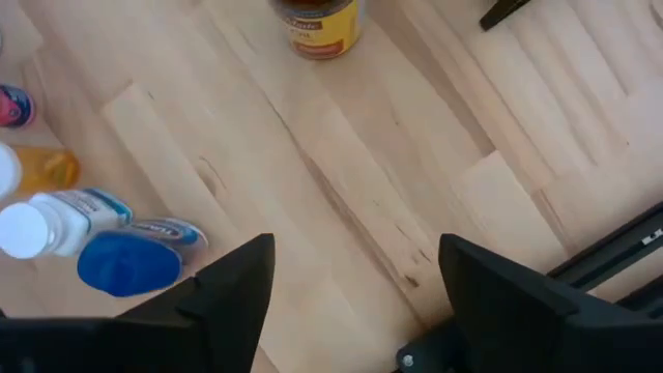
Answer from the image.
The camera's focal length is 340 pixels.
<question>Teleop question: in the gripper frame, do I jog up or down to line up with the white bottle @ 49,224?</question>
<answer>down</answer>
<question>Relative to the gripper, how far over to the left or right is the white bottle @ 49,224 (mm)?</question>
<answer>209 mm left</answer>
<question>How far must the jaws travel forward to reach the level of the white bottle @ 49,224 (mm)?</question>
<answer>roughly 115 mm</answer>
